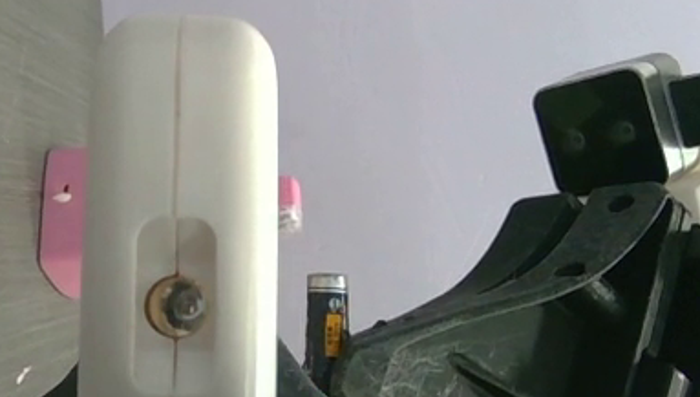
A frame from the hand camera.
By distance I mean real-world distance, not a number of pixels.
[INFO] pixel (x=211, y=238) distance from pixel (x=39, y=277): 0.548 m
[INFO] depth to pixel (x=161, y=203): 0.066 m
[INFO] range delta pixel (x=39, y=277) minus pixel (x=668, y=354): 0.331 m
